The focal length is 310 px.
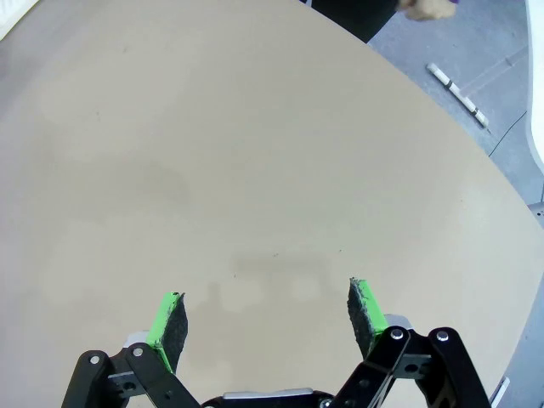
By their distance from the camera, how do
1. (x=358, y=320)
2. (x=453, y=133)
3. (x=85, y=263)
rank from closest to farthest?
(x=358, y=320), (x=85, y=263), (x=453, y=133)

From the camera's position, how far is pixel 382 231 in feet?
0.934

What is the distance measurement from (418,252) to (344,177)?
0.366 ft

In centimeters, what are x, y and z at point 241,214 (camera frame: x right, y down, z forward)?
(-2.6, 0.4, 26.4)

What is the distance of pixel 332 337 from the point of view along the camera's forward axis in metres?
0.262

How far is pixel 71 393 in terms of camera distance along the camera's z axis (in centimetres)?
6.6

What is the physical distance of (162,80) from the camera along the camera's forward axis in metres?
0.268

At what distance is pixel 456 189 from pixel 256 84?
9.92 inches

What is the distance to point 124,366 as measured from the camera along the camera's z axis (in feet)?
0.276

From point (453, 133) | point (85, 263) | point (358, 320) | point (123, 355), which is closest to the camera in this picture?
point (123, 355)

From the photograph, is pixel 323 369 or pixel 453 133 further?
pixel 453 133

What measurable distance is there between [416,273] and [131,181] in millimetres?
289

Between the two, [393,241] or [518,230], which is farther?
[518,230]

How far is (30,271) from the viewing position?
22.0 centimetres

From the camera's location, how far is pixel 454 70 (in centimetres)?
135.6

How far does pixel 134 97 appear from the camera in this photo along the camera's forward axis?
0.855 feet

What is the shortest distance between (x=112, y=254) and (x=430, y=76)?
5.249 ft

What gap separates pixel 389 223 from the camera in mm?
287

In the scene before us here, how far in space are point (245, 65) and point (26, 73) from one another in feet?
0.843

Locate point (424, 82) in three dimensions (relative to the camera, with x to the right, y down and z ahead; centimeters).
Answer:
(75.4, -63.7, 129.5)

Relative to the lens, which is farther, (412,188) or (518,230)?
(518,230)

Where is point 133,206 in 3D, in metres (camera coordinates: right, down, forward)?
(-0.121, -0.003, 0.248)

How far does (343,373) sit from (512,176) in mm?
1679
